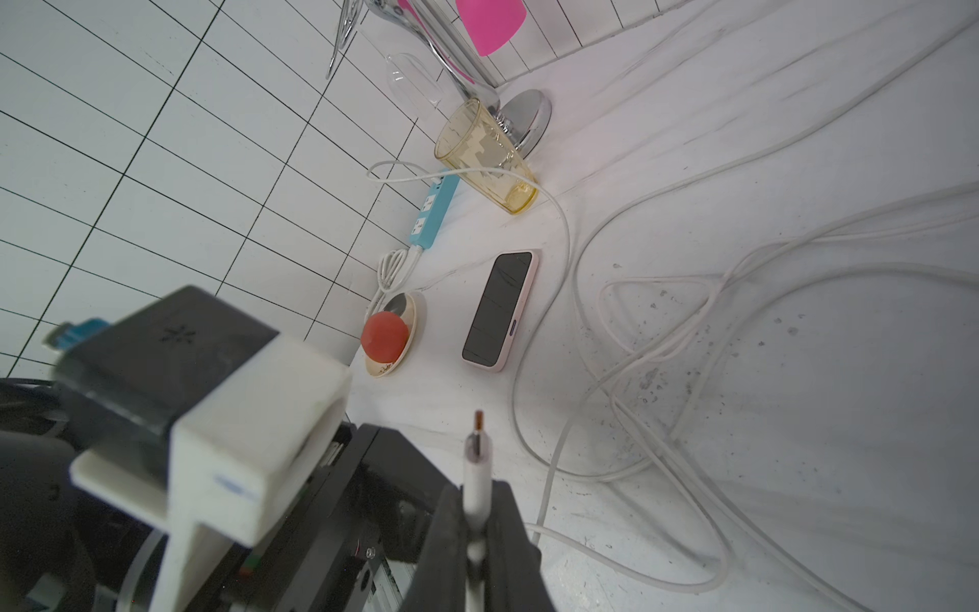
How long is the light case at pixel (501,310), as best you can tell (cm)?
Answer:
15.1 centimeters
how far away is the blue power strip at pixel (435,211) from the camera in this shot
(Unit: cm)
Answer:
68.0 centimeters
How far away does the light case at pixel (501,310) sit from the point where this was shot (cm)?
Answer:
43.8 centimeters
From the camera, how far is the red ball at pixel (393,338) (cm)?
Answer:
56.3 centimeters
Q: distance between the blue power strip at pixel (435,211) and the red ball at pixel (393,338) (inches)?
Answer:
10.2 inches
